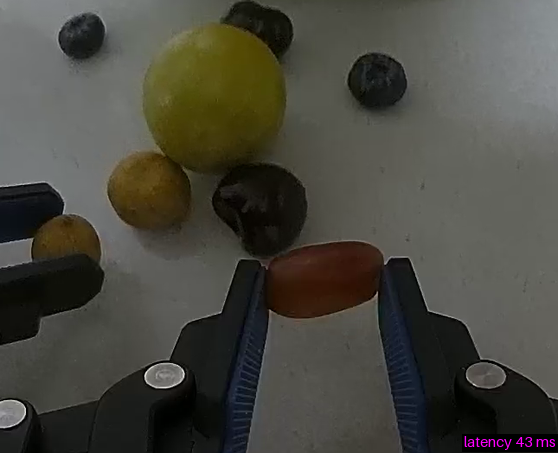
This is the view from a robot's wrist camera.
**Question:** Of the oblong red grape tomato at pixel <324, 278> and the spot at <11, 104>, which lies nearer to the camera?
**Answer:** The oblong red grape tomato at pixel <324, 278>

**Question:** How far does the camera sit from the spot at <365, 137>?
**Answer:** ~0.189m

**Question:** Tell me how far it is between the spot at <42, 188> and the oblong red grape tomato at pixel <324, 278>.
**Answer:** ~0.092m

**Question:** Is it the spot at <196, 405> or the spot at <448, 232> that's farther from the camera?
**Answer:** The spot at <448, 232>

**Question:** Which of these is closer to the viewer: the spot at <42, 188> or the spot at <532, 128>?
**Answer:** The spot at <42, 188>

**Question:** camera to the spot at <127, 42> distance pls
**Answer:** ~0.225m

